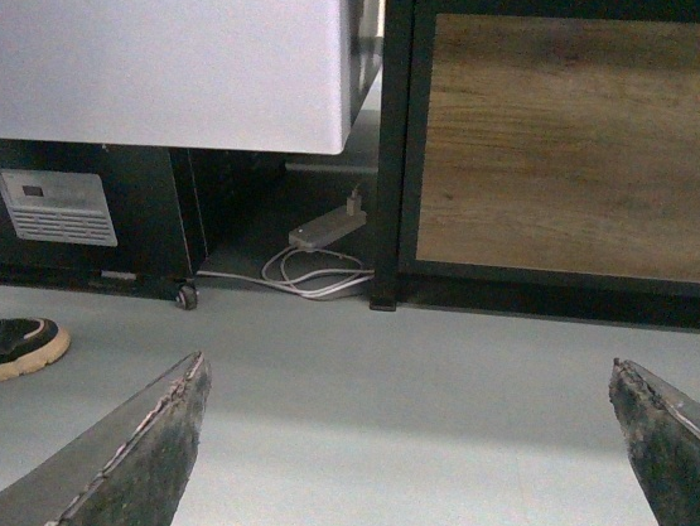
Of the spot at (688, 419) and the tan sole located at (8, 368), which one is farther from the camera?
I'd go with the tan sole located at (8, 368).
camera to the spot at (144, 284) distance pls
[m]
Its depth is about 1.02 m.
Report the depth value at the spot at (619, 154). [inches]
That's 32 in.
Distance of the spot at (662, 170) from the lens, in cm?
Around 81 cm.
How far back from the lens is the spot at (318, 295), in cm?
97 cm from the camera.
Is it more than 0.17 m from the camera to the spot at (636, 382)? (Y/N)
N
